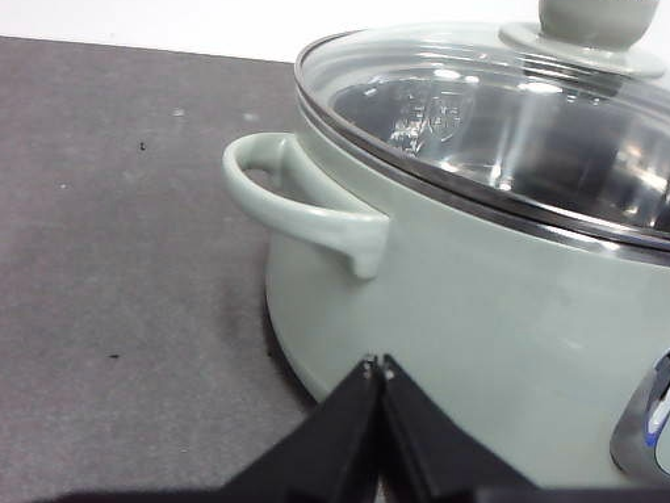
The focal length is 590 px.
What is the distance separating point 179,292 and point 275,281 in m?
0.087

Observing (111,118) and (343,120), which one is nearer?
(343,120)

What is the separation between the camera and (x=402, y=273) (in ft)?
0.654

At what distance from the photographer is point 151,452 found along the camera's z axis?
0.255m

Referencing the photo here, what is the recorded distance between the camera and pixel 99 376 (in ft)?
0.941

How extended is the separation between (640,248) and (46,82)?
1.869 feet

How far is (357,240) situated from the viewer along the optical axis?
0.197m

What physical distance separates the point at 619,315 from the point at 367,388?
0.103 m

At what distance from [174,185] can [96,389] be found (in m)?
0.199

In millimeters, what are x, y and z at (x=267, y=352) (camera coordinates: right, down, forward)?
(-35, 52, 312)

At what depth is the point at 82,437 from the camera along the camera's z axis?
258 mm

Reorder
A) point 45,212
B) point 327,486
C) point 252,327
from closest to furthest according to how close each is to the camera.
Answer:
point 327,486 → point 252,327 → point 45,212

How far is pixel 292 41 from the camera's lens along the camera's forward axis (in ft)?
2.459

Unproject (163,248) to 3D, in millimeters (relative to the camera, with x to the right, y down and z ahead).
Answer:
(-105, -2, 378)

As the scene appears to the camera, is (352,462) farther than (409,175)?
No

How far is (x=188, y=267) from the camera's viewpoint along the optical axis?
36.5 cm

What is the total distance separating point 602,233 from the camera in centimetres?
16.7
